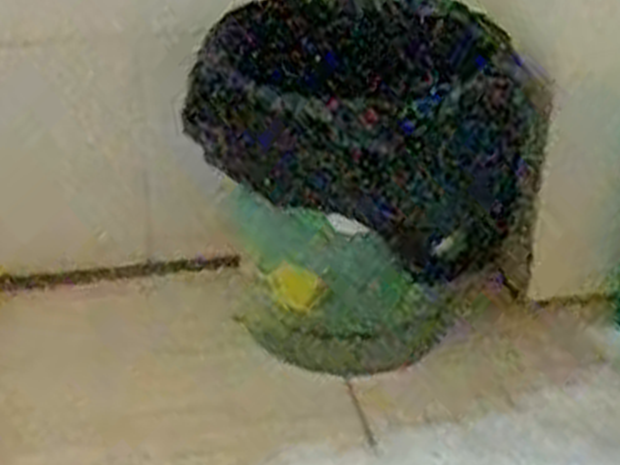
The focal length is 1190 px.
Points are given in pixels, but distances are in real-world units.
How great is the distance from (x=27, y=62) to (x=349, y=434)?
1.370 feet

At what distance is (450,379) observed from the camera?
972 mm

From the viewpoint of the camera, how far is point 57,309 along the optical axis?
1.067 m

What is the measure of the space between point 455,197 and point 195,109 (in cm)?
23.4

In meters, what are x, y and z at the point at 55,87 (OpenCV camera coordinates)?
(-0.222, -0.127, 1.042)

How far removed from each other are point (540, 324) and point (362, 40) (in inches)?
11.36

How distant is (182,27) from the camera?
104.0 centimetres

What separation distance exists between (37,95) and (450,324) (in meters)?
0.412

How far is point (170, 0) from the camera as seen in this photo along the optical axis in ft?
3.368

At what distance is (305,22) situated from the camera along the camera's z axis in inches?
37.82

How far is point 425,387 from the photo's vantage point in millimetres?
966

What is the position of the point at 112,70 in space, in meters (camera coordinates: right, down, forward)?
(-0.173, -0.142, 1.047)

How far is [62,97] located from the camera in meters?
1.056

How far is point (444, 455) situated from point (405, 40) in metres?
0.342

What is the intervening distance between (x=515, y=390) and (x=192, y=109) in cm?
34.7

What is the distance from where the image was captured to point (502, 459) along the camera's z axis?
902 mm

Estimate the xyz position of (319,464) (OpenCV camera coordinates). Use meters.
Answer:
(0.007, 0.174, 0.890)

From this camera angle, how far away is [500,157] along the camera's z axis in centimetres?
101.6
